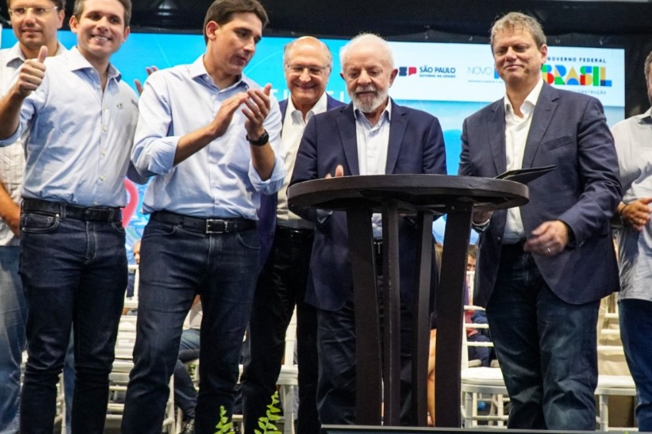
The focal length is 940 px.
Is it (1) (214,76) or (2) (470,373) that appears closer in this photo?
(1) (214,76)

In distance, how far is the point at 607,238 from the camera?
2520 mm

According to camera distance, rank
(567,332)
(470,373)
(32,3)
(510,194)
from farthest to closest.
(470,373) → (32,3) → (567,332) → (510,194)

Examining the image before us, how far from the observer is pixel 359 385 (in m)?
2.08

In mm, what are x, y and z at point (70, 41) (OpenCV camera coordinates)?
(-2203, -1511, 8192)

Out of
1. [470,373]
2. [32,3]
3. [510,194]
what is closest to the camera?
[510,194]

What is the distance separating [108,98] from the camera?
107 inches

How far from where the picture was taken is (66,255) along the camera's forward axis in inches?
98.1

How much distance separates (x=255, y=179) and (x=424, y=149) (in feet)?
1.63

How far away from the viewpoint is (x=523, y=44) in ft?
8.55

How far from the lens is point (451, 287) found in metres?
2.11

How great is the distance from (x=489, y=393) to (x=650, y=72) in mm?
1749

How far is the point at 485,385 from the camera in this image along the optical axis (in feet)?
11.5

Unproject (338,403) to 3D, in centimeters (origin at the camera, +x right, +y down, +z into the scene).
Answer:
(4, 51, 258)

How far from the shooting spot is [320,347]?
2616 millimetres

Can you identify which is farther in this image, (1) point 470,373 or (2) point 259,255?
(1) point 470,373

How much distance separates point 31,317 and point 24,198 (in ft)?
1.04

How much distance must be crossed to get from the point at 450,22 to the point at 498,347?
19.7 ft

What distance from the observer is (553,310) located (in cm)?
244

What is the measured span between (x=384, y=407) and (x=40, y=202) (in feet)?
3.54

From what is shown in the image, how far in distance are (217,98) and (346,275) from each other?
65 cm

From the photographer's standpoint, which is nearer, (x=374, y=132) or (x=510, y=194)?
(x=510, y=194)

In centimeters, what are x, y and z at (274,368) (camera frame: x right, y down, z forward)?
(-15, 45, 283)
